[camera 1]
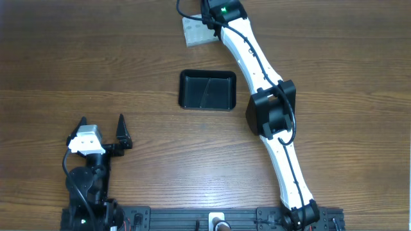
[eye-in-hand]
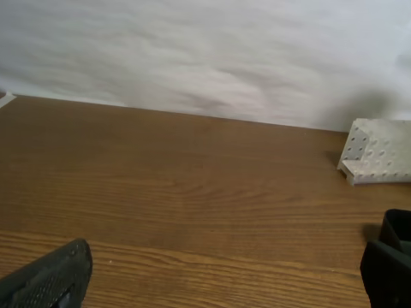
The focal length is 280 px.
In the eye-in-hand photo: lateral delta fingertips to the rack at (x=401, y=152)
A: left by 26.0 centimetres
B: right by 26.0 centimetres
B
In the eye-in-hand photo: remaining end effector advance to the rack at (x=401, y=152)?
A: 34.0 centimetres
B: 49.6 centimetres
A
